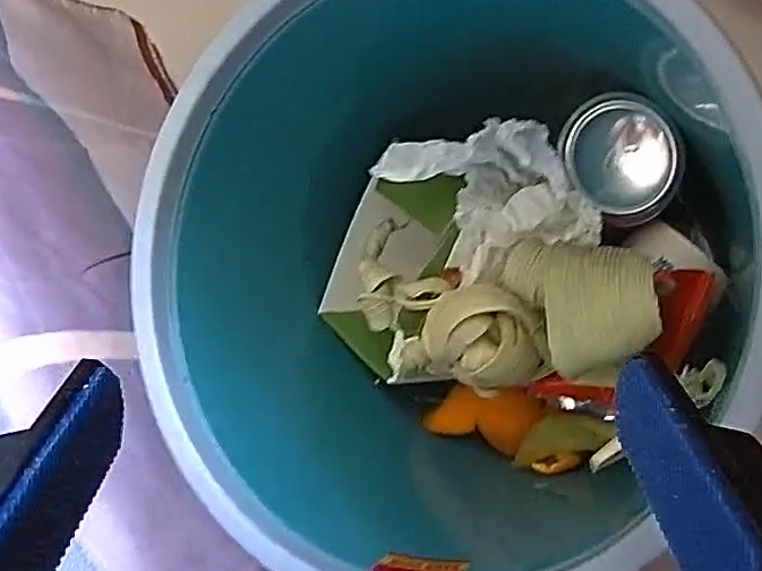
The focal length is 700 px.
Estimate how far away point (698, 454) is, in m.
0.077
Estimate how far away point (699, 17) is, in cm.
17.3
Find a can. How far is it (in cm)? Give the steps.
Pixel: (622, 154)
Edge pixels: (582, 106), (666, 206)
Size in pixels = √((666 - 582)² + (206 - 106)²) = 131 px
Actual size ≈ 5.5 cm
Depth = focal length · actual size / size in pixels = 700 · 5.5 / 131 = 29.4 cm
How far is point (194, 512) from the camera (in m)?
0.221
